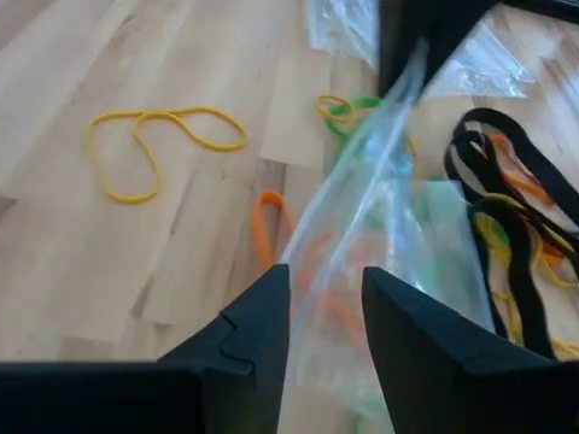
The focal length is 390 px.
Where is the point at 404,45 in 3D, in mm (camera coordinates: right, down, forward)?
(44, -65, 147)

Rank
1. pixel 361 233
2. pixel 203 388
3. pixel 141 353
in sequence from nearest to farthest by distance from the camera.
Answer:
pixel 203 388 → pixel 141 353 → pixel 361 233

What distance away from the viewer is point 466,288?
0.219 metres

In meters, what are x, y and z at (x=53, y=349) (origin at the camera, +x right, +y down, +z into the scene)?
(-0.101, 0.057, 0.167)

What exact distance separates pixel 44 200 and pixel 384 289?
196 millimetres

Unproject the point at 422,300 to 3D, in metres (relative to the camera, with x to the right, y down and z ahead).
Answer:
(0.028, 0.018, 0.081)

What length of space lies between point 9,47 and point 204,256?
214 millimetres

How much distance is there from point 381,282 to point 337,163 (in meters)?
0.183

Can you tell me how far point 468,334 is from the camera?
0.066 m

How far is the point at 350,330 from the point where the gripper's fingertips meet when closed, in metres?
0.098

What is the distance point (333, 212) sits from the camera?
9.46 inches

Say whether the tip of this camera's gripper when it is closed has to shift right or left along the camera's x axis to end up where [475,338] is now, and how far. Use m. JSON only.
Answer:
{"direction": "right", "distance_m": 0.020}

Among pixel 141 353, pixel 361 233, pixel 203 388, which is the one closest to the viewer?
pixel 203 388

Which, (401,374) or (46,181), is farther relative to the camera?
(46,181)

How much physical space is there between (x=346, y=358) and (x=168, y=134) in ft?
0.573

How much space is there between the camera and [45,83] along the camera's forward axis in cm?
25.9

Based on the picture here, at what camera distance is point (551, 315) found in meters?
0.228

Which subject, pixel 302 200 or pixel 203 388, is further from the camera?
pixel 302 200

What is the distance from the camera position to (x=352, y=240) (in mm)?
230

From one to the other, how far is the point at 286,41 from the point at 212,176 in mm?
174

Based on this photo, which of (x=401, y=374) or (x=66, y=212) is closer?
(x=401, y=374)

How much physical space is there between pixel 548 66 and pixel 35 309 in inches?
20.27

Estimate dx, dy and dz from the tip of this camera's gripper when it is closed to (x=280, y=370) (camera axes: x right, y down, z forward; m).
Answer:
(-0.014, 0.014, -0.024)

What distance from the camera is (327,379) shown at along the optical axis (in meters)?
0.182

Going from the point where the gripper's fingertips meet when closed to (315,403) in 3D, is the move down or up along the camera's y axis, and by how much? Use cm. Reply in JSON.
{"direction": "down", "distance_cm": 6.4}

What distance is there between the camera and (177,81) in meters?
0.287

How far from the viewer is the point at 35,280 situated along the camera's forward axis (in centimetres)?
18.3
